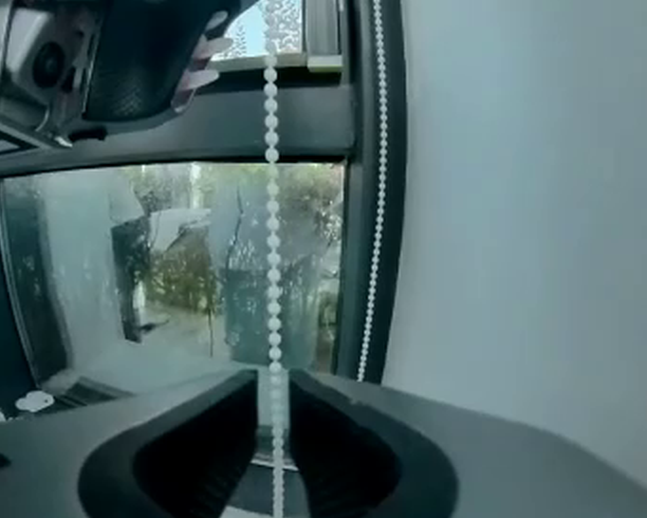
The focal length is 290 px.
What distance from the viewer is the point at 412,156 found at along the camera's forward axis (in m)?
0.206

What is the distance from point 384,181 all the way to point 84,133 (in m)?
0.198

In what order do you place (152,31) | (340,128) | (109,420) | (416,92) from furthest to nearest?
(340,128), (416,92), (152,31), (109,420)

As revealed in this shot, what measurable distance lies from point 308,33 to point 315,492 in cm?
31.6

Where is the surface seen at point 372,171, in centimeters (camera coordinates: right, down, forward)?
(3.9, -6.7, 21.7)

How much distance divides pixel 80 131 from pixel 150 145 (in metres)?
0.205

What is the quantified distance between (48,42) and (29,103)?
0.078ft

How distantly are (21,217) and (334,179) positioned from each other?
62.2cm

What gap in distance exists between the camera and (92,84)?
0.082 meters

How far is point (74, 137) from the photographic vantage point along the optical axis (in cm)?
9.6

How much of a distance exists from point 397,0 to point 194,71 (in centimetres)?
19.0

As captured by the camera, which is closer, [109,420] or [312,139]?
[109,420]

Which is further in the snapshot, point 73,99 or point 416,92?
point 416,92

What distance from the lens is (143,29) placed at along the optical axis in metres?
0.078

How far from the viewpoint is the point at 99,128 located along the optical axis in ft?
0.317

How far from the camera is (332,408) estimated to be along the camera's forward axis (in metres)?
0.077

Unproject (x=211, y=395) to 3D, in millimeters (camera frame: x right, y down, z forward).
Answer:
(-33, 42, 79)

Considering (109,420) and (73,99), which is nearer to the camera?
(109,420)

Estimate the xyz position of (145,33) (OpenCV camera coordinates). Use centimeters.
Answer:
(-6.7, -8.9, 7.9)

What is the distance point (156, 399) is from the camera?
0.071 meters

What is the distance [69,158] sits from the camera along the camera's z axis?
0.891 feet

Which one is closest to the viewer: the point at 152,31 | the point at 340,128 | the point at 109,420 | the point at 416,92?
the point at 109,420

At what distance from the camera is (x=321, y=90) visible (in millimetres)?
249
